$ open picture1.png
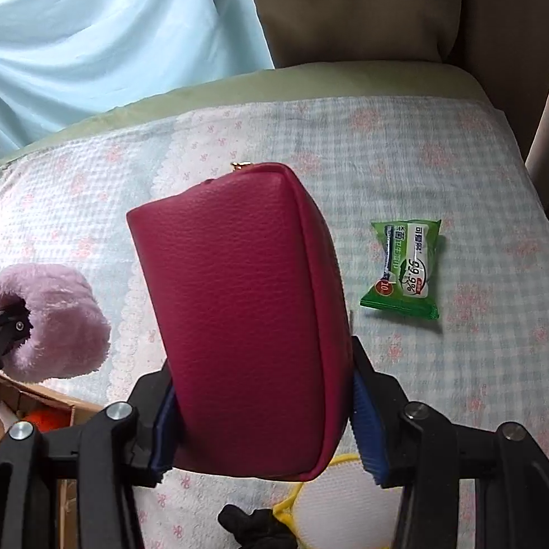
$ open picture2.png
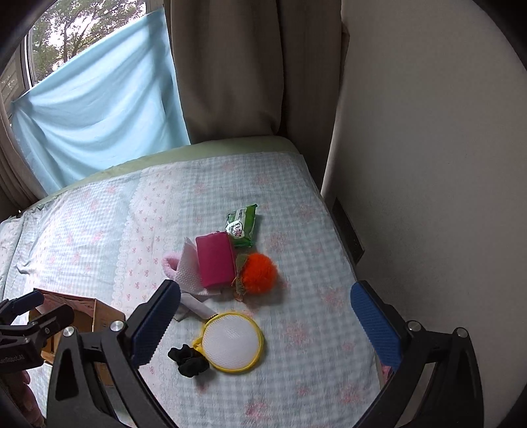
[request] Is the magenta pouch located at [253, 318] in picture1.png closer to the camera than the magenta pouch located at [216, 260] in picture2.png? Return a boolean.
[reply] true
